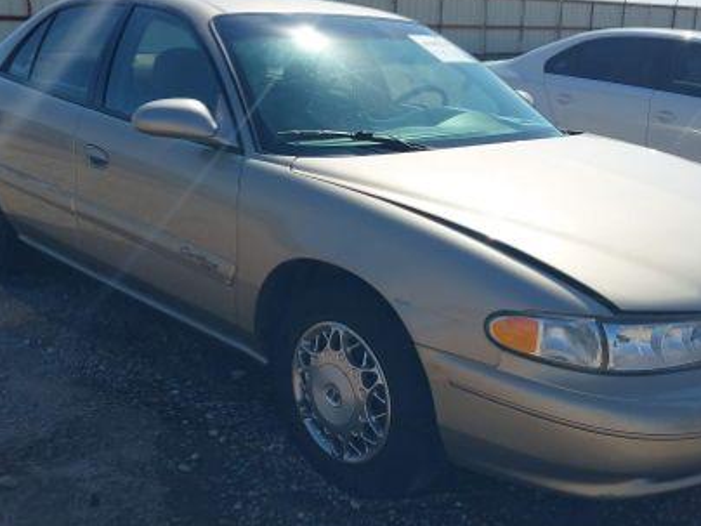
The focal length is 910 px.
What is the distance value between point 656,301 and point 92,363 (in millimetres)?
2638

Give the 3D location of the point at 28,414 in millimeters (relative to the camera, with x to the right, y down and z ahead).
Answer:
(-1308, 613, 3673)

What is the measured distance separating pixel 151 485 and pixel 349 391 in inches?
31.4

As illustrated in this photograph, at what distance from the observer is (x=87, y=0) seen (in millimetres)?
4589

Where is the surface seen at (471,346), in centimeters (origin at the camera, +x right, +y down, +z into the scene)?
(35, 24, 261)

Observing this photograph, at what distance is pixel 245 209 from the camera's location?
3288 mm

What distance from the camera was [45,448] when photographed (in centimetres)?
341

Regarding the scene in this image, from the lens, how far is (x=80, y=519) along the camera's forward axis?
297cm

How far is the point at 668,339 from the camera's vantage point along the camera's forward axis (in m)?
2.52

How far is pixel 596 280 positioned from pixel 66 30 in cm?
321

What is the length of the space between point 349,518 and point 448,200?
111 centimetres

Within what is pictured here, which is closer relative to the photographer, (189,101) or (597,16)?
(189,101)

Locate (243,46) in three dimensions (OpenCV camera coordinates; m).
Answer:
(-0.43, -0.87, 3.64)

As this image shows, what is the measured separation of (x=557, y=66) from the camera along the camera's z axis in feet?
25.7

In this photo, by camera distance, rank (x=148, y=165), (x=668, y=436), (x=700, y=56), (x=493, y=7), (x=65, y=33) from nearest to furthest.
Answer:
(x=668, y=436) → (x=148, y=165) → (x=65, y=33) → (x=700, y=56) → (x=493, y=7)

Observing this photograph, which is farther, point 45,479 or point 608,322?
point 45,479

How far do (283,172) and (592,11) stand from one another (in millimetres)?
29408

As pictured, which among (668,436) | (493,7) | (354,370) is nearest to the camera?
(668,436)

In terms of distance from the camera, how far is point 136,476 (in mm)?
3239

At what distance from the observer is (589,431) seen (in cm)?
245

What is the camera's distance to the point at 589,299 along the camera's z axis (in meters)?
2.50

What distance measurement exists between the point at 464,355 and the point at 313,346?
704mm

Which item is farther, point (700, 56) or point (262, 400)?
point (700, 56)
